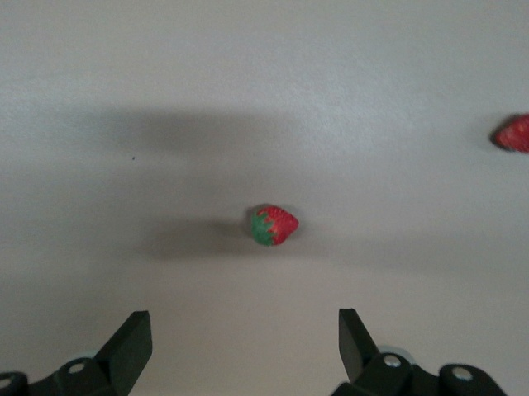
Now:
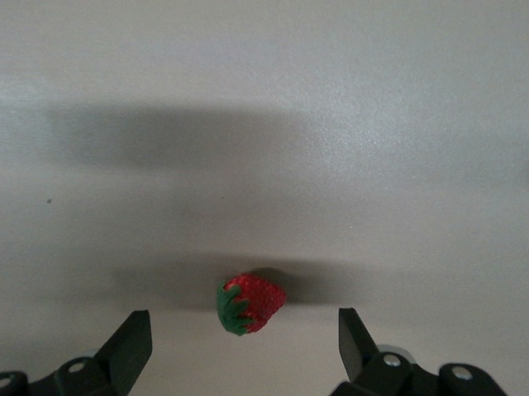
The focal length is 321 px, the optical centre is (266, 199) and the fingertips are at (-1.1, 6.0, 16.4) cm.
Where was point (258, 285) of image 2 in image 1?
[280, 213]
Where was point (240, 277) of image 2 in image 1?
[267, 209]
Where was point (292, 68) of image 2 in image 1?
[286, 71]
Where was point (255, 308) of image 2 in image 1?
[279, 227]
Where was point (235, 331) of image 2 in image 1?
[265, 242]
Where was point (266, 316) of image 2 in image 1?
[286, 233]
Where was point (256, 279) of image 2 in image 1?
[279, 209]
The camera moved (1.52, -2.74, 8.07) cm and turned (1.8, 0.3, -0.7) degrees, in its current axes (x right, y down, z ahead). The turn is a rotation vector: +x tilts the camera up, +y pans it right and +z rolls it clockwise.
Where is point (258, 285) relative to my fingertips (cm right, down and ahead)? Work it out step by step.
In image 1: (280, 213)
Lens distortion: small
With the camera's turn undone = (280, 213) rotated by (-1.8, -0.3, 0.7) degrees = (278, 223)
Parallax in y = 223 - 285 = -62 px
Pixels from centre = 223 - 199 = 24 px
Depth = (focal length * move down - pixels from centre * move ahead) / parallax = (321 * (-2.74) - 24 * 8.07) / (-62) = (-879.54 - 193.68) / (-62) = -1073.22 / (-62) = 17.3 cm
Right of the camera = (x - centre x) * depth / focal length = (258 - 266) * 17.3 / 321 = -0.4 cm
Down from the camera = (y - centre y) * depth / focal length = (285 - 199) * 17.3 / 321 = 4.6 cm
From the fingertips = (right, down, depth) - fingertips = (-0.4, 4.6, 17.3) - (-1.1, 6.0, 16.4) = (0.7, -1.4, 0.9) cm
Would the fingertips close on that exact spot? maybe
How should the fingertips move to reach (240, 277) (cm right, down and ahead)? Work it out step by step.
In image 1: (267, 209)
Lens distortion: small
With the camera's turn undone = (267, 209) rotated by (-1.8, -0.3, 0.7) degrees = (265, 219)
Parallax in y = 219 - 277 = -58 px
Pixels from centre = 219 - 199 = 20 px
Depth = (focal length * move down - pixels from centre * move ahead) / parallax = (321 * (-2.74) - 20 * 8.07) / (-58) = (-879.54 - 161.4) / (-58) = -1040.94 / (-58) = 17.9 cm
Right of the camera = (x - centre x) * depth / focal length = (240 - 266) * 17.9 / 321 = -1.4 cm
Down from the camera = (y - centre y) * depth / focal length = (277 - 199) * 17.9 / 321 = 4.3 cm
From the fingertips = (right, down, depth) - fingertips = (-1.4, 4.3, 17.9) - (-1.1, 6.0, 16.4) = (-0.3, -1.7, 1.5) cm
Would the fingertips close on that exact spot? no
